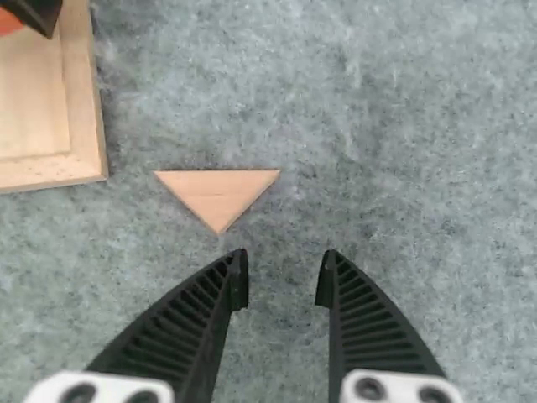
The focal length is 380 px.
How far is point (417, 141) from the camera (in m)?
0.171
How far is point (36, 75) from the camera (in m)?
0.147
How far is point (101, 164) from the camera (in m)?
0.141
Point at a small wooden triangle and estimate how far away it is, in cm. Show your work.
Location: (216, 194)
Opposite edges: (217, 169), (218, 233)
Size in pixels = sqrt((218 - 217)^2 + (233 - 169)^2) = 64 px
Actual size: about 2.5 cm
Depth = focal length * actual size / size in pixels = 380 * 2.5 / 64 = 14.8 cm
